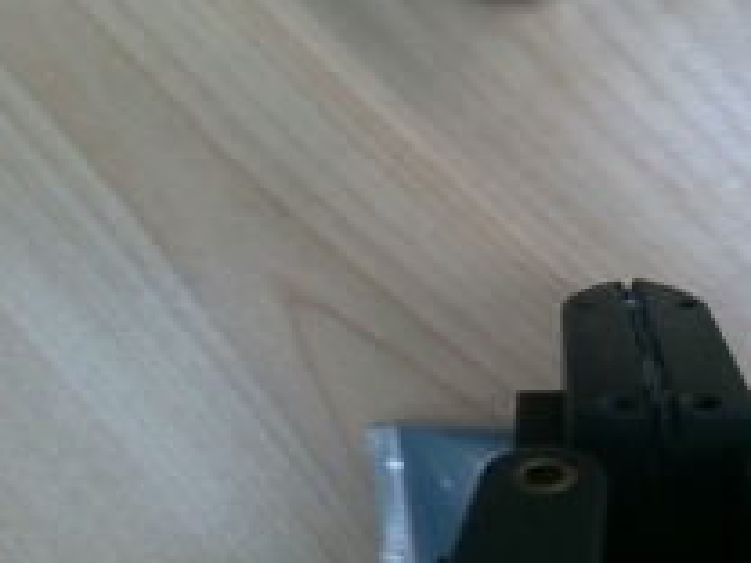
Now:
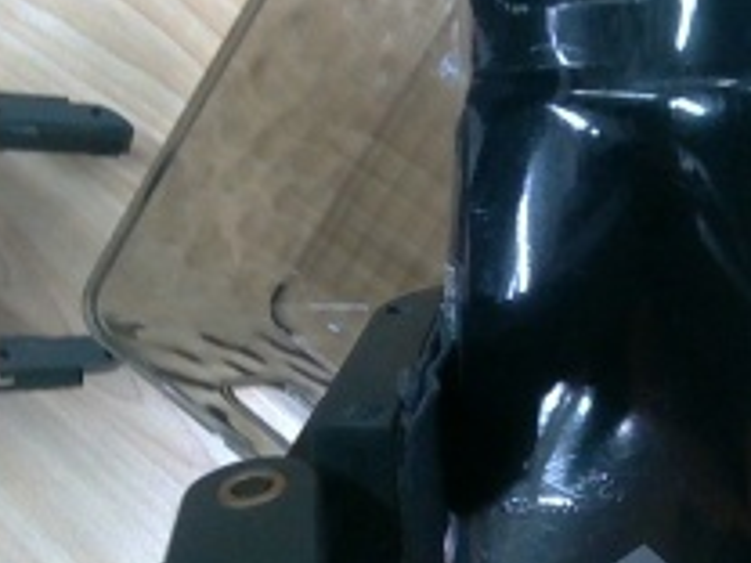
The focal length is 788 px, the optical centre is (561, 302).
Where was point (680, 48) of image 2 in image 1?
moved
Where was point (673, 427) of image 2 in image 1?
moved
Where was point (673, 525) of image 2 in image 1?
moved
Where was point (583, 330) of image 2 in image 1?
moved
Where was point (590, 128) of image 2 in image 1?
moved
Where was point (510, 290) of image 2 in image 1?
moved
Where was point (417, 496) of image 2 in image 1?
on the gripper
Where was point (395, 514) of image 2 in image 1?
on the gripper
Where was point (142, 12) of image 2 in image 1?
out of view
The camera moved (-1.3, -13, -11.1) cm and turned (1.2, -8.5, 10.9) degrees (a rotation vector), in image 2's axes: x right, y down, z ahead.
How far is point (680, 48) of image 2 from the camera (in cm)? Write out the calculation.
In image 1: it moved, so can't triangulate
Estimated depth ≈ 7.2 cm
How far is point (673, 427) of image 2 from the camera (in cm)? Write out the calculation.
In image 1: it moved, so can't triangulate
Estimated depth ≈ 7.6 cm
